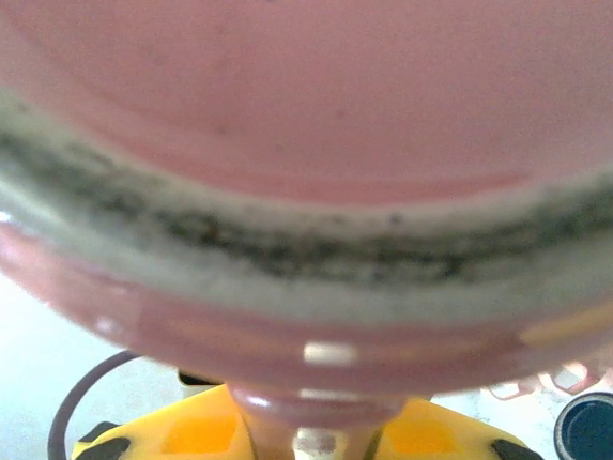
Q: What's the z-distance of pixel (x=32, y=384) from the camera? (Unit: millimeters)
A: Looks like 607 millimeters.
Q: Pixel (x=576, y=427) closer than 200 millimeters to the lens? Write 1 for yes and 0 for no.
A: 0
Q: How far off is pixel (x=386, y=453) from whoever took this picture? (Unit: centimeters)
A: Maybe 6.1 centimeters.
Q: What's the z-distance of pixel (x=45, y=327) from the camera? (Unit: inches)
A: 24.4 inches from the camera.
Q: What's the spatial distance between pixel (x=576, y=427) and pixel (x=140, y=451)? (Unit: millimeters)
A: 454 millimeters
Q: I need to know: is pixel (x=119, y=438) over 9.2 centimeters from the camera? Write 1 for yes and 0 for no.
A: 0
